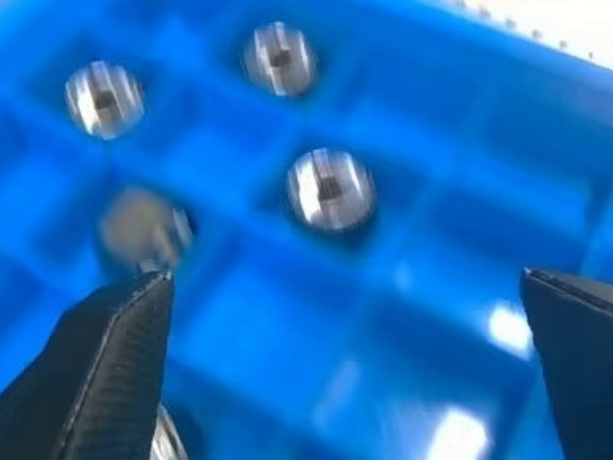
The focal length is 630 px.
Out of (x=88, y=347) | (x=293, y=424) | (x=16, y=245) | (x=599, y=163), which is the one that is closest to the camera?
(x=88, y=347)

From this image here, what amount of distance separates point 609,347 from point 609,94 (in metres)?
0.173

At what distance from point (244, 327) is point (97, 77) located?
129 mm

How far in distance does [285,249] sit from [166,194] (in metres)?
0.051

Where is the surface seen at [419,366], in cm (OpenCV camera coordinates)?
(3.7, 4.5, 20.6)

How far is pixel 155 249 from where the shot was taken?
0.700 ft

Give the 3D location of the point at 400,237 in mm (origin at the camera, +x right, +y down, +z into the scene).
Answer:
(34, 3, 230)

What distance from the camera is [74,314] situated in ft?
0.264

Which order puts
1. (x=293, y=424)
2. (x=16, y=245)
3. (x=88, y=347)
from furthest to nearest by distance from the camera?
1. (x=16, y=245)
2. (x=293, y=424)
3. (x=88, y=347)

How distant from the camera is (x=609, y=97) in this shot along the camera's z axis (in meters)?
0.225

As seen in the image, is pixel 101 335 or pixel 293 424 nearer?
pixel 101 335

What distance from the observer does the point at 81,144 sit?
0.239 metres

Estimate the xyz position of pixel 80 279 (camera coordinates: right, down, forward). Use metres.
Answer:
(-0.080, 0.018, 0.218)

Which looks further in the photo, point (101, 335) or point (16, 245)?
point (16, 245)

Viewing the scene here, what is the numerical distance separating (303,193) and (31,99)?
0.121 meters

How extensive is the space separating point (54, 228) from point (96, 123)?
56mm

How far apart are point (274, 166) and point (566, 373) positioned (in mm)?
156

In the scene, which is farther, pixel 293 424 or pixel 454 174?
pixel 454 174

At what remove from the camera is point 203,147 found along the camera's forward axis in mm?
262

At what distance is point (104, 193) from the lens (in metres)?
0.233

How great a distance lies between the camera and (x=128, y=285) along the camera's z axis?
9.1 cm

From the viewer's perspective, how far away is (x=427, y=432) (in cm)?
19.6

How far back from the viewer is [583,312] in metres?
0.086
